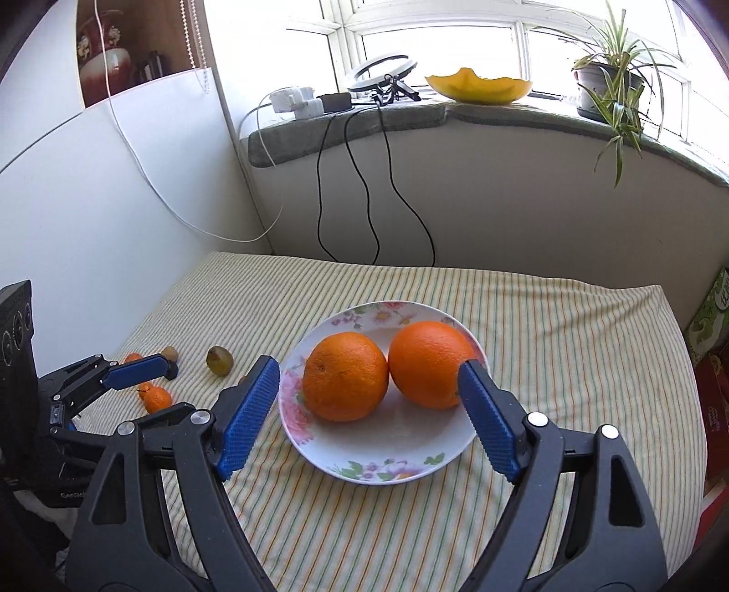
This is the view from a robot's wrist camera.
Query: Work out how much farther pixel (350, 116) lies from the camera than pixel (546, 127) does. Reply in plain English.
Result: 3.9 inches, approximately.
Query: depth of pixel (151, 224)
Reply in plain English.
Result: It's 15.6 inches away.
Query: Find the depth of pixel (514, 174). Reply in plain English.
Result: I'd say 15.1 inches.
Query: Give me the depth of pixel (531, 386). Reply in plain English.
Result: 8.6 inches or so.
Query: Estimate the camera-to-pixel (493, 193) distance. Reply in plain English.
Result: 16.5 inches.
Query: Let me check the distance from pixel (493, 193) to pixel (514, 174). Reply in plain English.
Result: Around 2.0 inches, point to point.
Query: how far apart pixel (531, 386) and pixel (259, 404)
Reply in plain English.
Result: Roughly 9.3 inches in a straight line.
